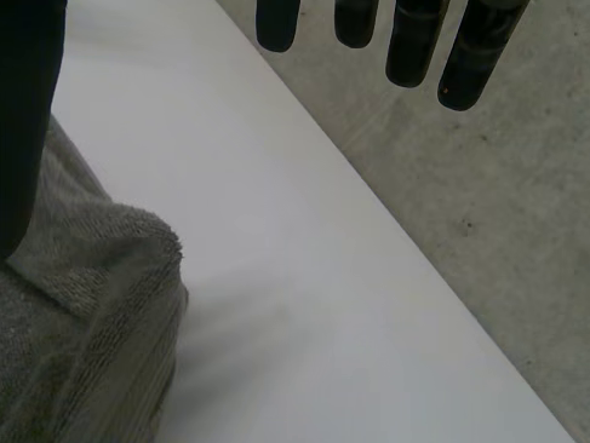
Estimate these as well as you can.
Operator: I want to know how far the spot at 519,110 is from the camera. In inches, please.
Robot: 24.2 inches
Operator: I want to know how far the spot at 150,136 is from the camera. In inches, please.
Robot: 19.4 inches
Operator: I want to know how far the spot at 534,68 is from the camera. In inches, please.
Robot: 23.6 inches
